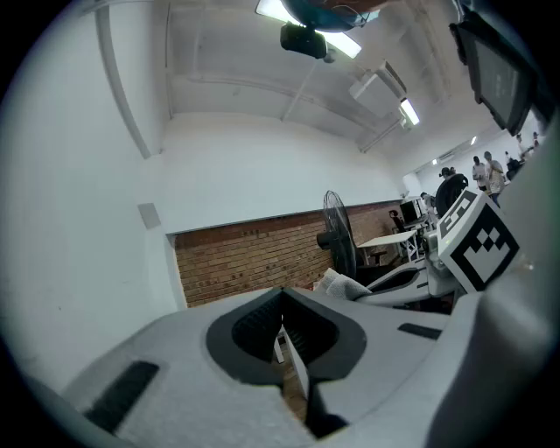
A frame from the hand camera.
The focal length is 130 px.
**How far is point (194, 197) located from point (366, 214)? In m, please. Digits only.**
2.78

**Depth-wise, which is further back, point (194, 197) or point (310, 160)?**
point (310, 160)

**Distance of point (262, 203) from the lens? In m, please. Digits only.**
1.40

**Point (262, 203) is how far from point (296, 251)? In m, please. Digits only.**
0.69

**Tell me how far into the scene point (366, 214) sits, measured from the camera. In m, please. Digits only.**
2.33

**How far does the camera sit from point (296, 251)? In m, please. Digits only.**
1.56

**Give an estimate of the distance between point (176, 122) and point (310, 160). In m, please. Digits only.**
1.98

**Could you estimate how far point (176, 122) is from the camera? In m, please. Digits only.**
1.19

